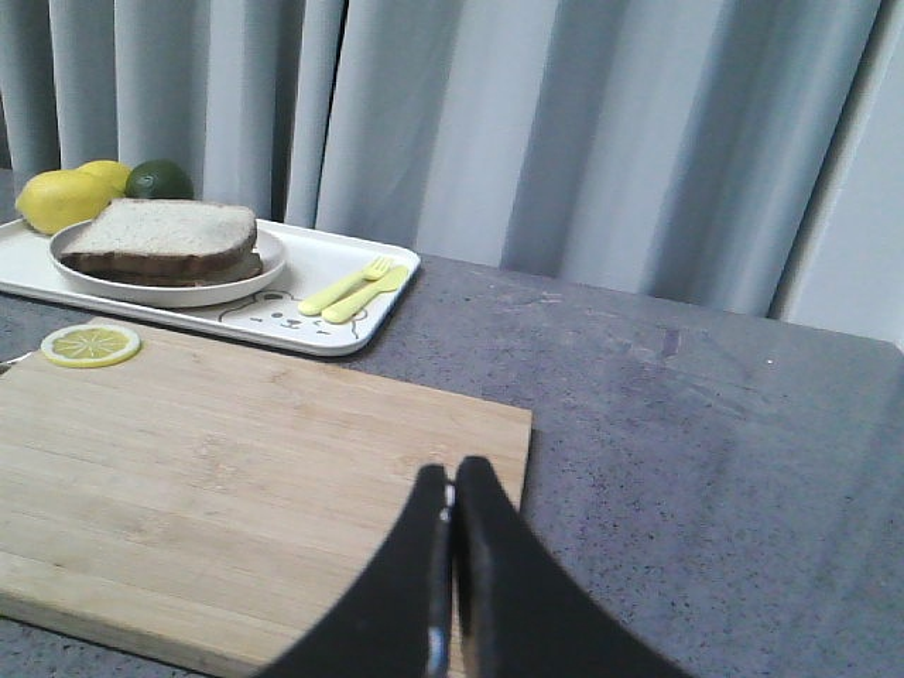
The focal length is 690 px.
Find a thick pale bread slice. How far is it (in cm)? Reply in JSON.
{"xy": [158, 239], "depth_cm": 58.1}
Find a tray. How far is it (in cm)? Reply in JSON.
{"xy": [264, 318], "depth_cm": 58.4}
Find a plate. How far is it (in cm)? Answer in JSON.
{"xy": [161, 297], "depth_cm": 55.4}
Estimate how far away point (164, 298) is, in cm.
55.6
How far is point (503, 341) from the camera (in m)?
0.618
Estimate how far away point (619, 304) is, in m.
0.747
